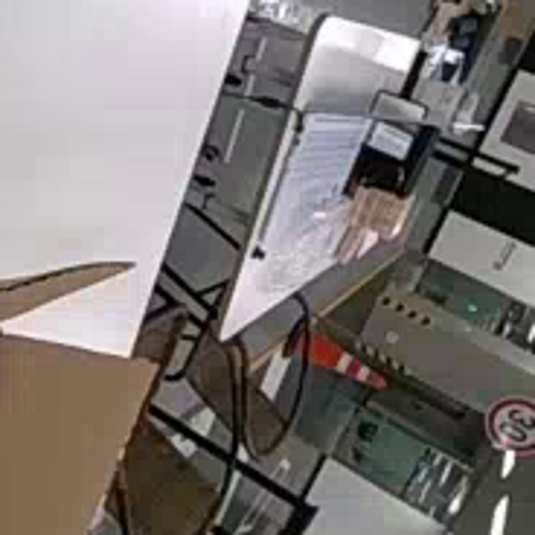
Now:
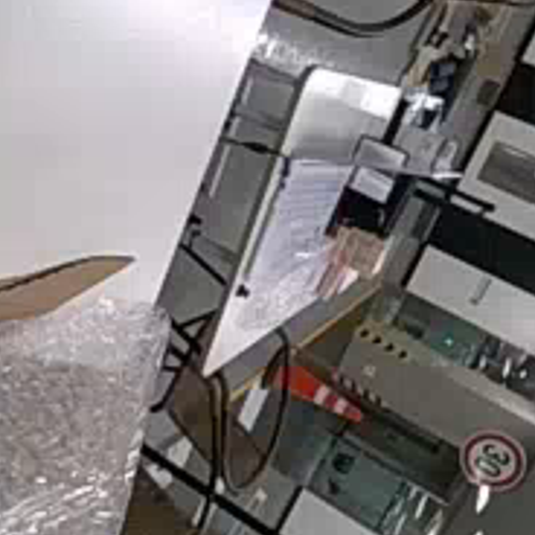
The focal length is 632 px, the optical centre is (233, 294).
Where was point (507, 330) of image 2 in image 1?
[531, 294]
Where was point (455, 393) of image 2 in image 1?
[478, 359]
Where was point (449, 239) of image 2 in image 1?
[472, 204]
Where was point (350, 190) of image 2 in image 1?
[367, 147]
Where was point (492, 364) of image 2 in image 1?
[517, 330]
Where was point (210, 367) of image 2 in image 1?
[227, 332]
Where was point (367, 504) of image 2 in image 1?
[392, 471]
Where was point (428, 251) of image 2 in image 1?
[451, 216]
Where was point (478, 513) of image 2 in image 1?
[503, 478]
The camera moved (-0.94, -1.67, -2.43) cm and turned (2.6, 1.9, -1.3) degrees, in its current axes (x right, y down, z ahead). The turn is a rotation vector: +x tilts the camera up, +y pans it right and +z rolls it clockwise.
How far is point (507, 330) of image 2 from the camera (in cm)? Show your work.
Same point in image 1: (531, 294)
Lens distortion: small
Corrected for the turn = (531, 294) rotated by (-2.6, -1.9, 1.3) degrees = (506, 329)
Parallax in x = 506 - 507 = -1 px, too small to triangulate
Depth ≈ 1004.4 cm
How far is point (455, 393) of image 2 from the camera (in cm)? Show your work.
Same point in image 1: (478, 359)
Lens distortion: small
Corrected for the turn = (478, 359) rotated by (-2.6, -1.9, 1.3) degrees = (454, 392)
Parallax in x = 454 - 455 = -1 px, too small to triangulate
Depth ≈ 789.3 cm
